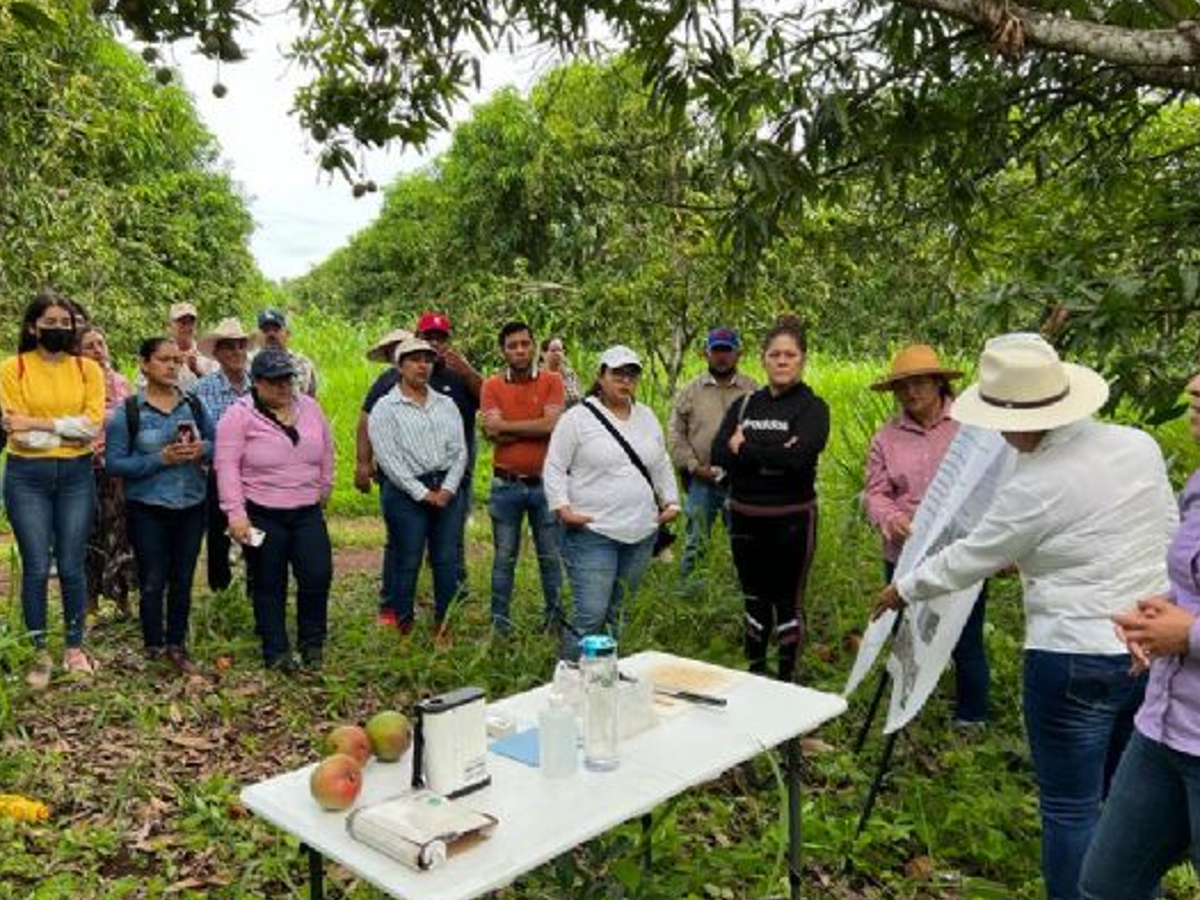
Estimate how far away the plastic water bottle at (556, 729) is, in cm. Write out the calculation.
Edge pixels: (559, 693), (559, 777)
True span ≈ 19.3 cm
Span in pixels = 777 - 693 = 84 px
Focal length ≈ 980 px
Distance from the camera = focal length × true span / span in pixels = 980 × 19.3 / 84 = 225.2 cm
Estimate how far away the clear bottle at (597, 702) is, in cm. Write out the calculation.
Edge pixels: (597, 634), (602, 771)
True span ≈ 32.4 cm
Span in pixels = √((602 - 597)² + (771 - 634)²) = 137 px
Distance from the camera = focal length × true span / span in pixels = 980 × 32.4 / 137 = 231.8 cm
